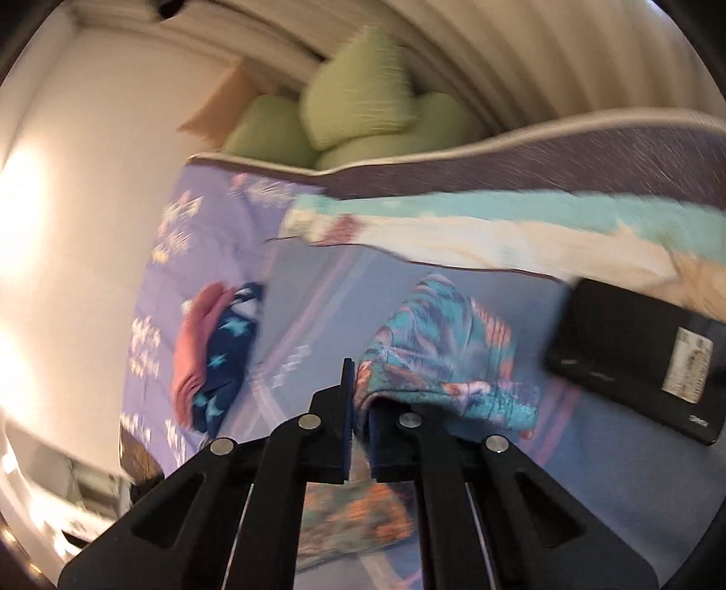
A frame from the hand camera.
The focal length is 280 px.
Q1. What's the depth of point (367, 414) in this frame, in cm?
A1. 8.5 centimeters

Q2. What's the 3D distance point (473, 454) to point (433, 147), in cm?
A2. 72.7 centimeters

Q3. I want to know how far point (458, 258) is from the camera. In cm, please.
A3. 25.4 centimeters

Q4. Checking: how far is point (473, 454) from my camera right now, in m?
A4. 0.065 meters

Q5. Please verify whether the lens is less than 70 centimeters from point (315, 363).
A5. yes

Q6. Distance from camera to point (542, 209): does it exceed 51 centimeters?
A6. no

